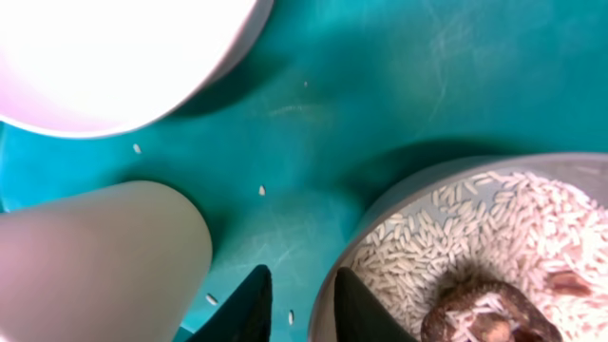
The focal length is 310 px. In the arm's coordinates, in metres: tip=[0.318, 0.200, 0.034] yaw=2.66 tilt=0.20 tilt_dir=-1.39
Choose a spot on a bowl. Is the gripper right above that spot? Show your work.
Bowl: at (106, 61)
Where the gripper would land: (312, 227)
Gap right in the image ≈ -0.081 m
Gap up in the image ≈ 0.067 m
Image right, in the arm's axes = (cos(yaw), sin(yaw)) = (cos(2.66), sin(2.66)) = (-0.886, 0.463)
Image up, in the arm's axes = (-sin(yaw), cos(yaw)) = (-0.463, -0.886)
Move = gap right × image right + gap up × image up = -0.081 × (-0.886, 0.463) + 0.067 × (-0.463, -0.886) = (0.041, -0.097) m
New position = tip + move = (0.318, 0.200) + (0.041, -0.097) = (0.359, 0.103) m
Distance to move = √(0.041² + (-0.097)²) = 0.105 m
Lined up (within 0.02 m)? 0.105 ≥ 0.02, so no
